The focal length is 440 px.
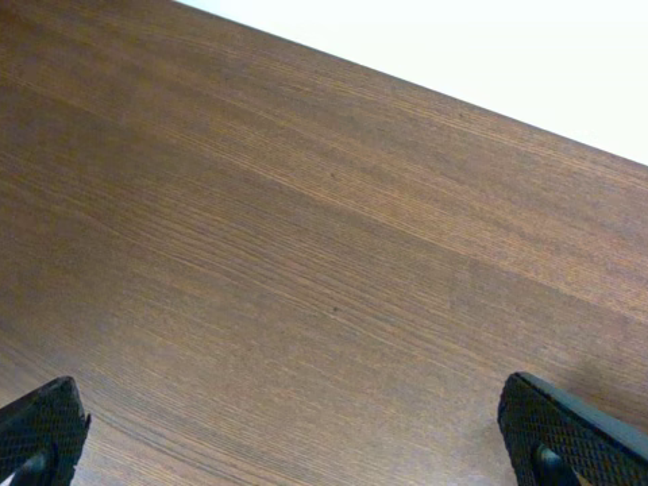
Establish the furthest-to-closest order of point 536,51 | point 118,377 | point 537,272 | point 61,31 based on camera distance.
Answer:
point 61,31 → point 537,272 → point 118,377 → point 536,51

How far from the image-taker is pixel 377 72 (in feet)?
1.48

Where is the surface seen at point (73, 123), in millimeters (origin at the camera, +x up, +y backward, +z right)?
(122, -431, -256)

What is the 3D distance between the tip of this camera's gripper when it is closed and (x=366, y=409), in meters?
0.32

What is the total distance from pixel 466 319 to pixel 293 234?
178 mm

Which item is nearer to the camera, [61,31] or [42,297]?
[42,297]

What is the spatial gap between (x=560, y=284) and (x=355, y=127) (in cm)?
24.4

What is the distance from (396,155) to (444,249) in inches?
4.02

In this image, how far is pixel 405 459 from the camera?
38.5 cm

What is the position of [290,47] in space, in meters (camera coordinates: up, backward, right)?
(0.203, -0.454, -0.035)

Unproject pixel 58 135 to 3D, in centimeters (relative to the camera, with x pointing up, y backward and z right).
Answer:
(10.9, -42.8, -27.0)

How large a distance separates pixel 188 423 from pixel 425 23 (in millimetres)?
400

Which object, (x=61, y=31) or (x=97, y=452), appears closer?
(x=97, y=452)

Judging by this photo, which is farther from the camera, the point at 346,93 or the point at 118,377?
the point at 346,93

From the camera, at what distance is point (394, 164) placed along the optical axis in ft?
1.43

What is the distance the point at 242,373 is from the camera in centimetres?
39.3

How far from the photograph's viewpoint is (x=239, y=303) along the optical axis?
40.4cm

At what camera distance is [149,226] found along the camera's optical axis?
1.359 feet

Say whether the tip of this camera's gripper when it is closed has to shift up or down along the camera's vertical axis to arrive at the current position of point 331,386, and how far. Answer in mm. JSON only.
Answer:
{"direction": "down", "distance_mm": 95}

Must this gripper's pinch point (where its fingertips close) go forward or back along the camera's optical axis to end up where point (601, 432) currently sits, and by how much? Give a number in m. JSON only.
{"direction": "back", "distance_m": 0.026}

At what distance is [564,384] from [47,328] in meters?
0.48

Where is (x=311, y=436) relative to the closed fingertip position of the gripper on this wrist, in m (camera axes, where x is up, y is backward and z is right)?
(-0.137, -0.290, -0.005)

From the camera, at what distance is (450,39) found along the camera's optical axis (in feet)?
1.23

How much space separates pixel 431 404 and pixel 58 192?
407 mm

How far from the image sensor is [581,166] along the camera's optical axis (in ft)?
1.45

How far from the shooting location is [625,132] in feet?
1.35

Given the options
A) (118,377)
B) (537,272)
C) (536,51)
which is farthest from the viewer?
(537,272)
